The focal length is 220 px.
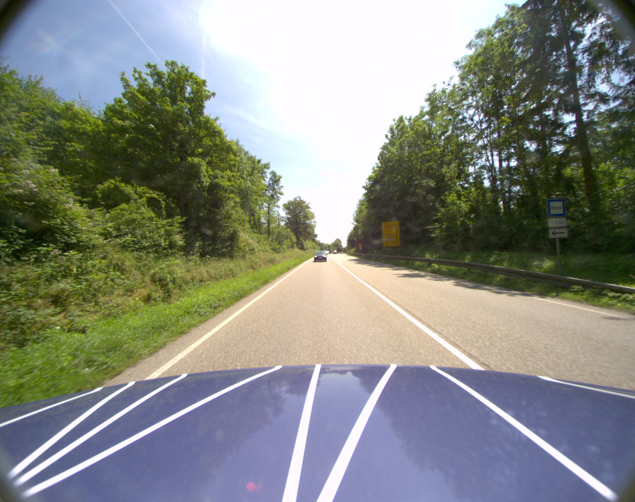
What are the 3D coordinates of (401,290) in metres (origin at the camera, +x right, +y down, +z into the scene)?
(3.29, 1.47, 8.89)

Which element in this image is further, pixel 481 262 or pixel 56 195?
pixel 481 262

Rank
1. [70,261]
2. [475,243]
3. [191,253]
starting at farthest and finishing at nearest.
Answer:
[475,243] > [191,253] > [70,261]

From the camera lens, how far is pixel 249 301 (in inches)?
300

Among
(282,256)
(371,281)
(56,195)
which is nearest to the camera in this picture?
(56,195)

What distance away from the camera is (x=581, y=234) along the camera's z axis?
9.92 meters

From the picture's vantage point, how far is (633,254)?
8.59 meters

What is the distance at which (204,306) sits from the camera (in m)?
6.08

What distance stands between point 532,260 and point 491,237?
4.24 m

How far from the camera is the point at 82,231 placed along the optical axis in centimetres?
709

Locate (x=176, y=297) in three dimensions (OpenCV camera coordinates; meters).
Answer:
(-5.80, 1.79, 9.06)

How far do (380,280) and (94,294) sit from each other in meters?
11.2

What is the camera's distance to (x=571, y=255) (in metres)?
10.4

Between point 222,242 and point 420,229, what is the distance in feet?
75.5

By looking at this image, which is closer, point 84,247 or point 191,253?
point 84,247

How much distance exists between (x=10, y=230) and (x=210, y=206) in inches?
411

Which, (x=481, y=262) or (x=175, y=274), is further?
(x=481, y=262)

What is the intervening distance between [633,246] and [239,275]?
62.8ft

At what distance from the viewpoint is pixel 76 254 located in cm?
677

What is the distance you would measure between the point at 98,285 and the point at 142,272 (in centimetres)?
194

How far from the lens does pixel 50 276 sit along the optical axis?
5841 millimetres

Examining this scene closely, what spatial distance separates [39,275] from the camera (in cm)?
483

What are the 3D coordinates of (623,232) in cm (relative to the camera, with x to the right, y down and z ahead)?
(1305, -91, 956)
